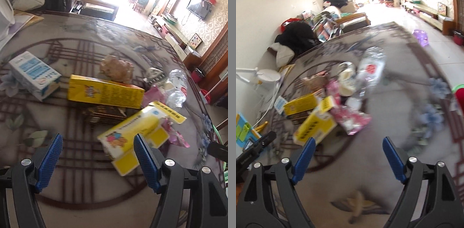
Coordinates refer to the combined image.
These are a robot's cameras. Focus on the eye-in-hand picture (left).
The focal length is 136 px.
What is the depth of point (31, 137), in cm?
19.5
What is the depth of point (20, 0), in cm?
36.8
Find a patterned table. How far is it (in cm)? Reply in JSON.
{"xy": [76, 213], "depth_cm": 14.7}
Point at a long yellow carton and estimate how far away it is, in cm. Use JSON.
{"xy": [106, 95], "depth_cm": 22.2}
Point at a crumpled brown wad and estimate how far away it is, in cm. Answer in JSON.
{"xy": [117, 67], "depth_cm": 26.4}
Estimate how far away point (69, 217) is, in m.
0.141
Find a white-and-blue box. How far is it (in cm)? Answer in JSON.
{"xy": [35, 75], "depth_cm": 22.0}
